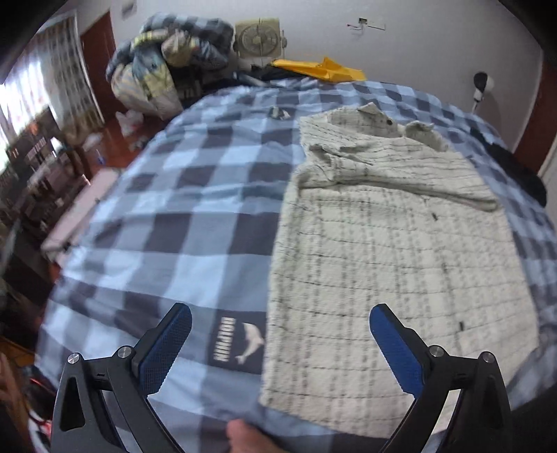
* **depth of the point at (x=255, y=312):** 8.9in
* **the point at (x=178, y=249) camera depth:** 11.0in
* **more distant: the point at (x=234, y=192) or the point at (x=164, y=395):** the point at (x=234, y=192)
* **the point at (x=307, y=230) range from camera:** 10.8in
* **the point at (x=333, y=95) depth (from camera):** 23.0in
* **distance camera to the point at (x=197, y=401):** 6.5in
